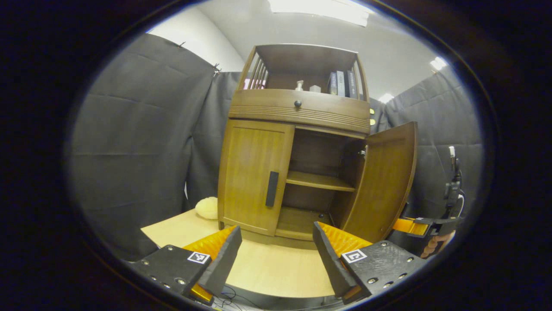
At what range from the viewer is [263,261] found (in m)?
0.385

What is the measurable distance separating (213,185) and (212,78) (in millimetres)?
1122

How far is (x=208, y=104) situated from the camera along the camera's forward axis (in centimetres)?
96.2

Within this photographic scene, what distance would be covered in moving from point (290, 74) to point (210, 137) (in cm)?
75.1

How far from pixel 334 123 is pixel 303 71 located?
1.627ft

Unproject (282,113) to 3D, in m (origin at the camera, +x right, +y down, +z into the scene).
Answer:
(0.024, -0.173, 0.448)

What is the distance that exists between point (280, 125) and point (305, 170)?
0.427m

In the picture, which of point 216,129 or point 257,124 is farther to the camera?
point 216,129

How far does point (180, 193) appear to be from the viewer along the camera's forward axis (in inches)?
33.84

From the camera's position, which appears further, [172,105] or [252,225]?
[172,105]

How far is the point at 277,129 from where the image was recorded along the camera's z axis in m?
0.457

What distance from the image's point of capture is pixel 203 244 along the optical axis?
8.9cm

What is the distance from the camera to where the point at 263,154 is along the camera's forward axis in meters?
0.472

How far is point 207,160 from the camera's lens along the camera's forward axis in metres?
0.963

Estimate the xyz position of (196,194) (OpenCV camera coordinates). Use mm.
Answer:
(-663, 343, 982)

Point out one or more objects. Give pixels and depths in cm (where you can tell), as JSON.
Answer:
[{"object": "wooden shoe cabinet", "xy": [302, 112], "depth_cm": 43.5}, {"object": "black vertical handle", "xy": [271, 188], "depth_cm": 45.7}, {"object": "table", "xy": [276, 268]}, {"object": "inner shelves", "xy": [319, 181]}]

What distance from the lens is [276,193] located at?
46.7 centimetres

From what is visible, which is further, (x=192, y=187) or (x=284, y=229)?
(x=192, y=187)
